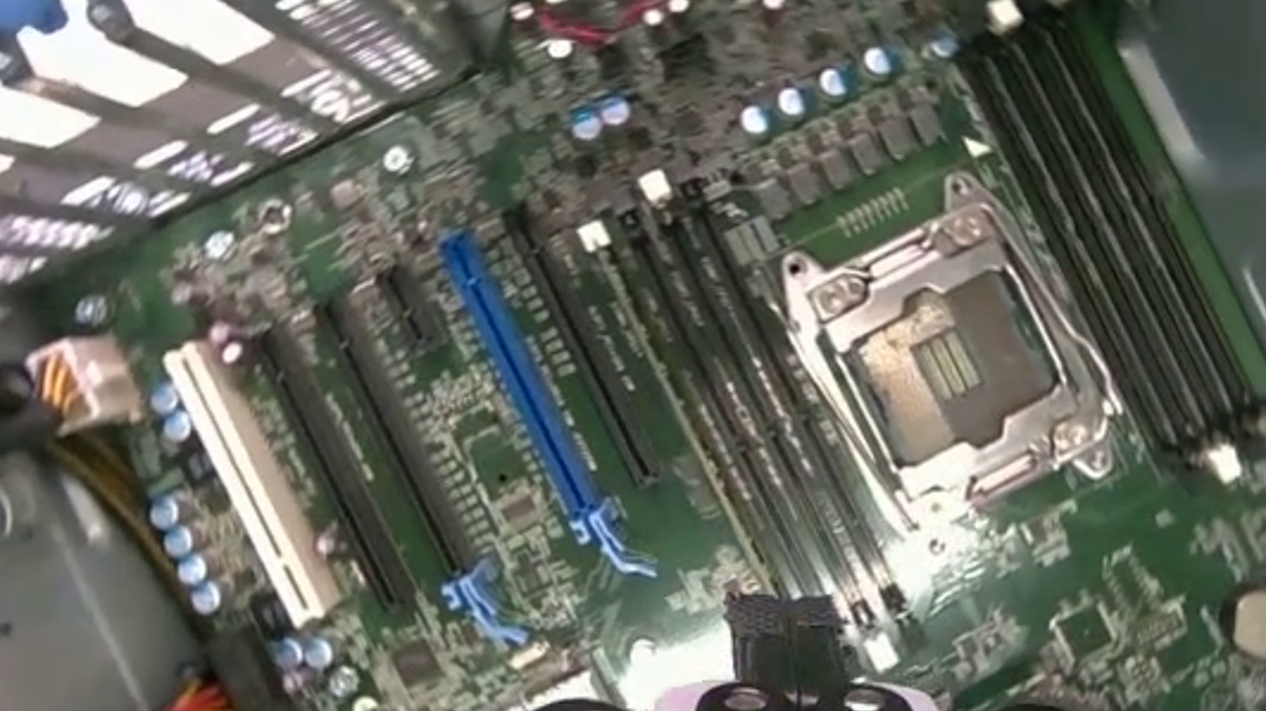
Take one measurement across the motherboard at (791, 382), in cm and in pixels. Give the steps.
True span ≈ 31.4 cm
Opposite edges: (239, 644), (1184, 197)
Span in pixels = √((1184 − 239)² + (644 − 197)²) = 1045 px
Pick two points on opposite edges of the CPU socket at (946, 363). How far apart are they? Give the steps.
True span ≈ 7.5 cm
Opposite edges: (847, 422), (1061, 297)
Span in pixels = √((1061 − 847)² + (422 − 297)²) = 248 px
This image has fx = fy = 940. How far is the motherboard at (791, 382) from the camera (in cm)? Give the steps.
Distance = focal length × true span ÷ span in pixels = 940 × 31.4 ÷ 1045 = 28.2 cm
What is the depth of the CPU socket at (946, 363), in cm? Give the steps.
Distance = focal length × true span ÷ span in pixels = 940 × 7.5 ÷ 248 = 28.4 cm
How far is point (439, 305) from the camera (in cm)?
28.2
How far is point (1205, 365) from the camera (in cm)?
28.8
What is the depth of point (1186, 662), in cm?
28.8
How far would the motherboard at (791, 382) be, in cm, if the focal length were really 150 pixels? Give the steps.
Distance = focal length × true span ÷ span in pixels = 150 × 31.4 ÷ 1045 = 4.5 cm
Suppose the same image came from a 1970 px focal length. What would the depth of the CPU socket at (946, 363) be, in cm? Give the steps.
Distance = focal length × true span ÷ span in pixels = 1970 × 7.5 ÷ 248 = 59.6 cm
